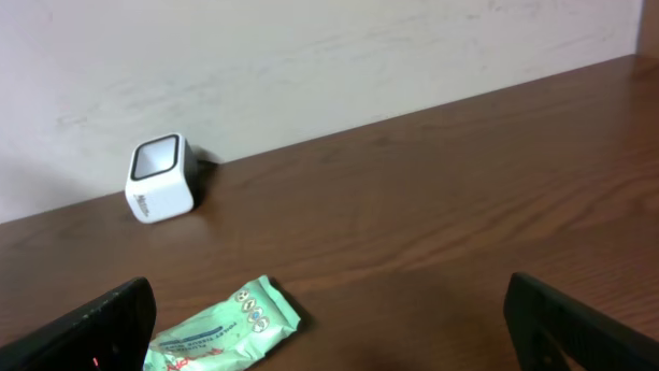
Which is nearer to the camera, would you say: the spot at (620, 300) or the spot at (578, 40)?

the spot at (620, 300)

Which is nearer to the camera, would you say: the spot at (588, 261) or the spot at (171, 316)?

the spot at (588, 261)

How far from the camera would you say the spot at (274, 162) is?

I'd estimate 568 mm.

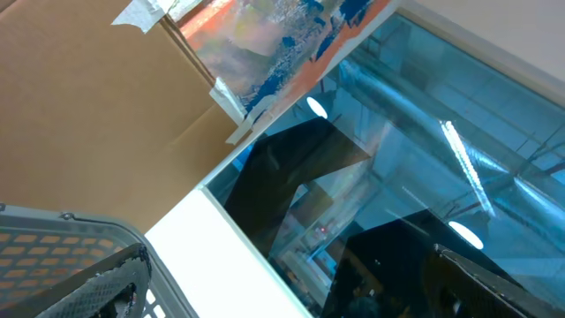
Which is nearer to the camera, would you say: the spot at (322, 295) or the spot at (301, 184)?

the spot at (322, 295)

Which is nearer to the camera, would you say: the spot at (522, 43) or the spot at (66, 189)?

the spot at (66, 189)

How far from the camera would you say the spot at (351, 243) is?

I'd estimate 802 mm.

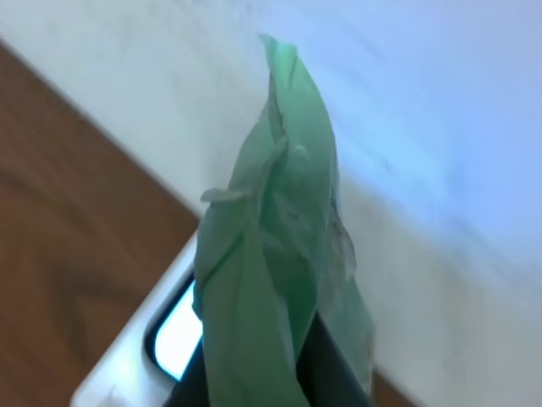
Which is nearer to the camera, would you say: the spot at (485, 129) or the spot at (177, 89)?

the spot at (485, 129)

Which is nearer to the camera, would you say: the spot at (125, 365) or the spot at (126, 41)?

the spot at (125, 365)

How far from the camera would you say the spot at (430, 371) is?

I'd estimate 306 mm.

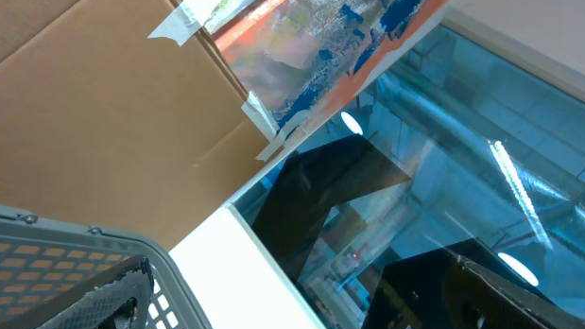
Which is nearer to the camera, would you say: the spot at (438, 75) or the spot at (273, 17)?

the spot at (273, 17)

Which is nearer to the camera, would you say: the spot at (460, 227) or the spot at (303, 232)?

the spot at (303, 232)

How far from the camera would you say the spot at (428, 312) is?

I'd estimate 717 mm.

